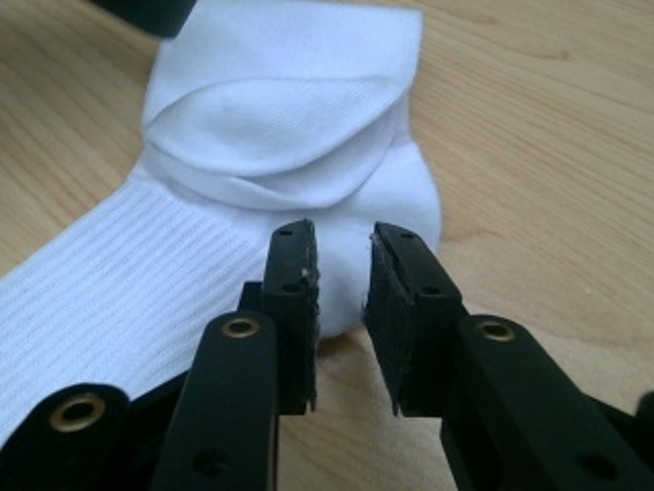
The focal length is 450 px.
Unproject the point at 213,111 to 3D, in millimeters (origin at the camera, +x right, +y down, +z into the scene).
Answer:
(-28, -33, 109)

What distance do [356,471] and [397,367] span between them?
4.1 centimetres

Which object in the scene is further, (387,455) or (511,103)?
(511,103)

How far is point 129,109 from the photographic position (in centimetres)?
15.5

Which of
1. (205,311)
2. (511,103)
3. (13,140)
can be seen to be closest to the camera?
(205,311)

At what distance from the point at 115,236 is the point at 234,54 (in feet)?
0.22

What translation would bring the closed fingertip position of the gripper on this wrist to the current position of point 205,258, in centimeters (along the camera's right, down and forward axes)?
(-3.4, -0.3, -0.4)

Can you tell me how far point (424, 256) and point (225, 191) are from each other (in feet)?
0.18

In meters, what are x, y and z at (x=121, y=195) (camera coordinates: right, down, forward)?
(-0.059, -0.014, 0.125)

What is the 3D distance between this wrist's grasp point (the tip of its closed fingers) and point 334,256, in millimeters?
10

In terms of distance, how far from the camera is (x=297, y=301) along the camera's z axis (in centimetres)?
7.4

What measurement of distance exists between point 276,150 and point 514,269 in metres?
0.08

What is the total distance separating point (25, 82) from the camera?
0.523ft

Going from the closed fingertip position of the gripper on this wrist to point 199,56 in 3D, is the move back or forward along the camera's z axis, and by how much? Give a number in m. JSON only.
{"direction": "forward", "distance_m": 0.023}

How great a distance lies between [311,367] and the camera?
7.7 centimetres

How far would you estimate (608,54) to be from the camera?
184 mm

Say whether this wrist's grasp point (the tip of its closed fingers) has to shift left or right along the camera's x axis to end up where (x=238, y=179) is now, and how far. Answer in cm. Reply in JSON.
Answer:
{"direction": "left", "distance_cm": 2.5}

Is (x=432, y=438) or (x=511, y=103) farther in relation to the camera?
(x=511, y=103)

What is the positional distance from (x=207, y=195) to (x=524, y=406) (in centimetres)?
8.7

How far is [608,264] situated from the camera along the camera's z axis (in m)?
0.14

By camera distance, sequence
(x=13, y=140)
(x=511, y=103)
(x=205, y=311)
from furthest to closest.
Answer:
1. (x=511, y=103)
2. (x=13, y=140)
3. (x=205, y=311)

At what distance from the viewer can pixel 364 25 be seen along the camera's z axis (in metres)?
0.14

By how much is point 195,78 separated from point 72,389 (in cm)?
10.1

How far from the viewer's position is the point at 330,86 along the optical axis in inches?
4.37

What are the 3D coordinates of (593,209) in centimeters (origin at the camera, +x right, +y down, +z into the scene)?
(8.5, -1.1, 14.5)

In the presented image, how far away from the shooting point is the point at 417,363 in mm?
75

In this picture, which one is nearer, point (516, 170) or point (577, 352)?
point (577, 352)
